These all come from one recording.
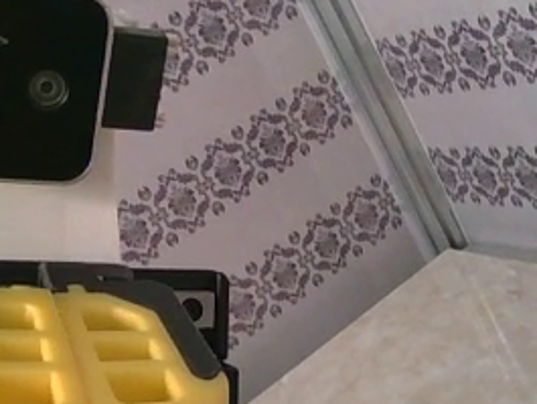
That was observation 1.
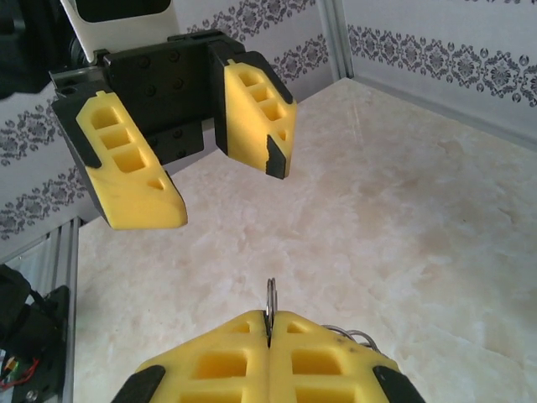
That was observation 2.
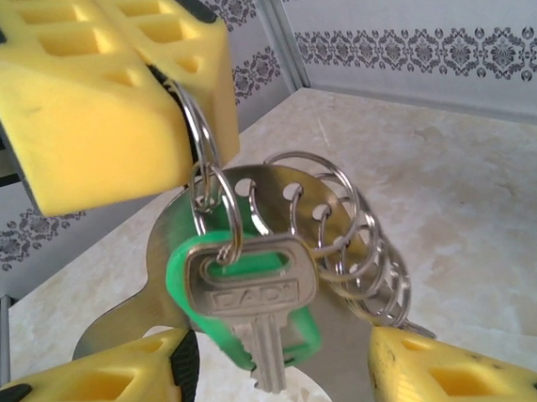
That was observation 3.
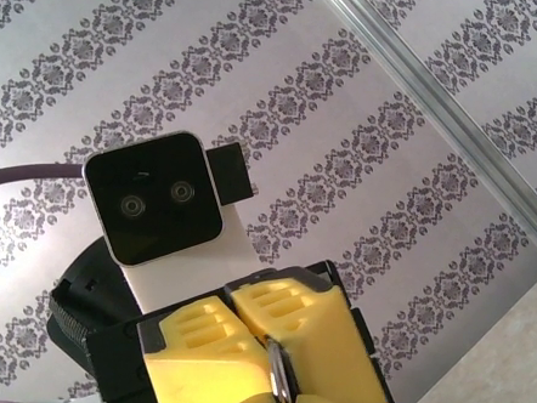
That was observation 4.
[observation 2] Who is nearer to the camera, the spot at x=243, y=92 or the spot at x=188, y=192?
the spot at x=243, y=92

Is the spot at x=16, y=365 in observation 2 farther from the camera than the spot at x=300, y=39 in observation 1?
nope

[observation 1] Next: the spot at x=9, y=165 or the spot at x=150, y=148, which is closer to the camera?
the spot at x=9, y=165

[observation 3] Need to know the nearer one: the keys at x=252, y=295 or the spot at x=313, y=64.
the keys at x=252, y=295

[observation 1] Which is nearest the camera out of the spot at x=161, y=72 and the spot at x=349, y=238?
the spot at x=161, y=72

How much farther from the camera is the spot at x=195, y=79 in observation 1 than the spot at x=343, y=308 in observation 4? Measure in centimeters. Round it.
70 cm

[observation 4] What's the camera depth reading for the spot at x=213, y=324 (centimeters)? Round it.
13 cm

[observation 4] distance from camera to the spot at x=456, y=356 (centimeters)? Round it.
75 cm

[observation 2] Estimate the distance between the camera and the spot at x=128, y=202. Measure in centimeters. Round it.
13 cm

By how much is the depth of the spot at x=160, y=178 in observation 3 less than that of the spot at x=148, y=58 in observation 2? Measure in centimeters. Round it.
9 cm

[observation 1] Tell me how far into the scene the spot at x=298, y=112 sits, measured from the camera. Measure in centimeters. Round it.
88 cm

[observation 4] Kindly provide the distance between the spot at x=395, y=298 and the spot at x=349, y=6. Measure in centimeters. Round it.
47 cm

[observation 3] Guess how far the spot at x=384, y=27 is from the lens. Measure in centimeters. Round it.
59 cm

